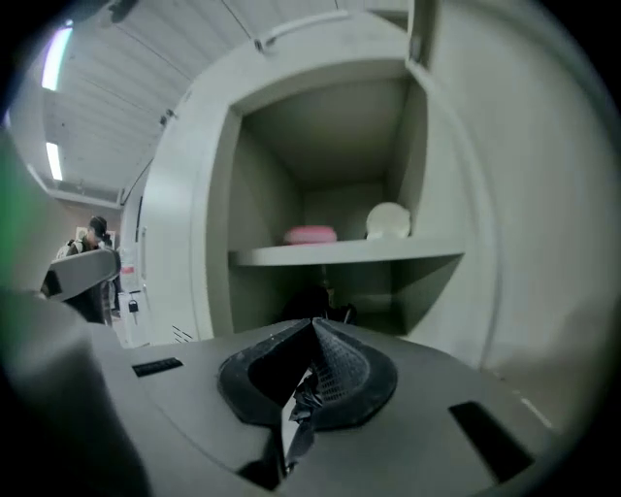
<question>Of the two, the open locker near (441, 195) and the spot at (309, 115), which is closest to the camera?</question>
<answer>open locker near (441, 195)</answer>
<question>How far does the shelf near (349, 253) lie from the point of view of this shot (cm)? Number only.</question>
<answer>14.3</answer>
<question>What's the z-distance of the spot at (341, 276) from the camera (cm)? Number only.</question>
<answer>48.9</answer>
<question>Depth estimate for the spot at (340, 134), please. Measure in cm. Number only.</question>
<answer>26.0</answer>
<question>does the camera sit more than 60 centimeters from the spot at (303, 233)
Return a boolean.</question>
<answer>False</answer>
